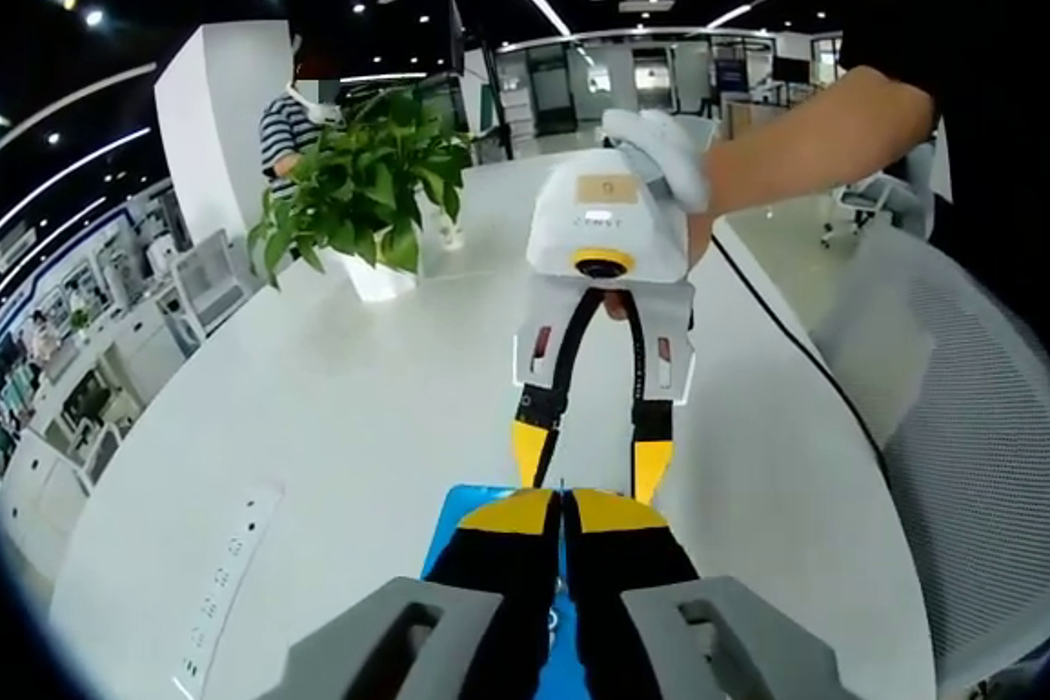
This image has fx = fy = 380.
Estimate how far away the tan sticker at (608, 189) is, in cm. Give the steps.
Actual span ~ 2.4 cm
Edge pixels: (577, 189), (637, 189)
Apparent span = 637 - 577 = 60 px
Distance from the camera = focal length * actual span / apparent span = 380 * 2.4 / 60 = 15.2 cm
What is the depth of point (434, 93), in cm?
501.9
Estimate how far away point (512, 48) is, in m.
5.207
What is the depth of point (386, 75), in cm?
428.7
